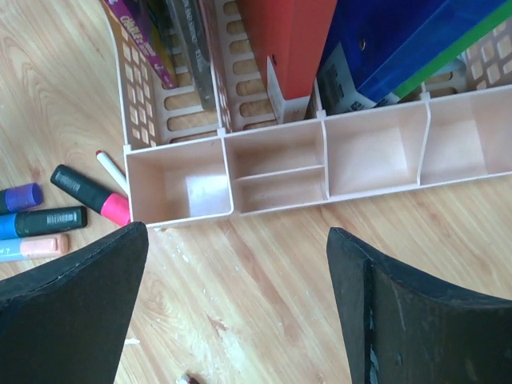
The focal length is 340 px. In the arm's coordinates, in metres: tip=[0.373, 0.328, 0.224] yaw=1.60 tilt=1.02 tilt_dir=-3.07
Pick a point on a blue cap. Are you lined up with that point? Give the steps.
Blue cap: at (2, 230)
Going straight down, the gripper lands at: (259, 236)
Gap right in the picture: about -0.276 m
Gap up in the picture: about 0.008 m
Picture right, in the arm's axes = (cos(yaw), sin(yaw)) = (cos(1.60), sin(1.60)) = (-0.029, 1.000)
Picture up, in the arm's axes = (-sin(yaw), cos(yaw)) = (-1.000, -0.029)
Move = gap right * picture right + gap up * picture up = -0.276 * (-0.029, 1.000) + 0.008 * (-1.000, -0.029) = (0.000, -0.276) m
Goal = tip + move = (0.373, 0.328) + (0.000, -0.276) = (0.373, 0.052) m
Distance to move = sqrt(0.000^2 + (-0.276)^2) = 0.276 m
Lined up (within 0.02 m)? 0.276 >= 0.02, so no
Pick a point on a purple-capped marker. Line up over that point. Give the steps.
Purple-capped marker: at (11, 200)
Going straight down, the gripper lands at: (259, 236)
Gap right in the picture: about -0.268 m
Gap up in the picture: about 0.040 m
Picture right, in the arm's axes = (cos(yaw), sin(yaw)) = (cos(1.60), sin(1.60)) = (-0.029, 1.000)
Picture up, in the arm's axes = (-sin(yaw), cos(yaw)) = (-1.000, -0.029)
Move = gap right * picture right + gap up * picture up = -0.268 * (-0.029, 1.000) + 0.040 * (-1.000, -0.029) = (-0.032, -0.269) m
Goal = tip + move = (0.373, 0.328) + (-0.032, -0.269) = (0.341, 0.059) m
Distance to move = sqrt((-0.032)^2 + (-0.269)^2) = 0.271 m
Lined up before moving (within 0.02 m)? 0.271 >= 0.02, so no
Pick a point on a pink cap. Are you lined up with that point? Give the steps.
Pink cap: at (114, 211)
Going straight down, the gripper lands at: (259, 236)
Gap right in the picture: about -0.148 m
Gap up in the picture: about 0.026 m
Picture right, in the arm's axes = (cos(yaw), sin(yaw)) = (cos(1.60), sin(1.60)) = (-0.029, 1.000)
Picture up, in the arm's axes = (-sin(yaw), cos(yaw)) = (-1.000, -0.029)
Move = gap right * picture right + gap up * picture up = -0.148 * (-0.029, 1.000) + 0.026 * (-1.000, -0.029) = (-0.022, -0.149) m
Goal = tip + move = (0.373, 0.328) + (-0.022, -0.149) = (0.351, 0.179) m
Distance to move = sqrt((-0.022)^2 + (-0.149)^2) = 0.151 m
Lined up (within 0.02 m)? 0.151 >= 0.02, so no
